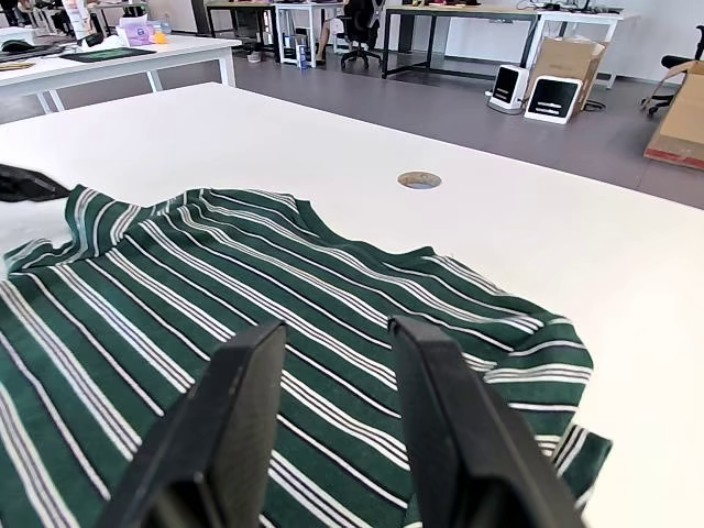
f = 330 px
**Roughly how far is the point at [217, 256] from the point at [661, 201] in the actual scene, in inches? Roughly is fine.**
18 in

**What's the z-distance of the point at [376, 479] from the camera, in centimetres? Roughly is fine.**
16 cm

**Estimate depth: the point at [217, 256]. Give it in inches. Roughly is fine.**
11 in

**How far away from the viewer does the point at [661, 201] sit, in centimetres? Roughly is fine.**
36 cm

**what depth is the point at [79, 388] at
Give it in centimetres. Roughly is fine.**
19 cm

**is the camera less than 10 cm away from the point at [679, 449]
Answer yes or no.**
no

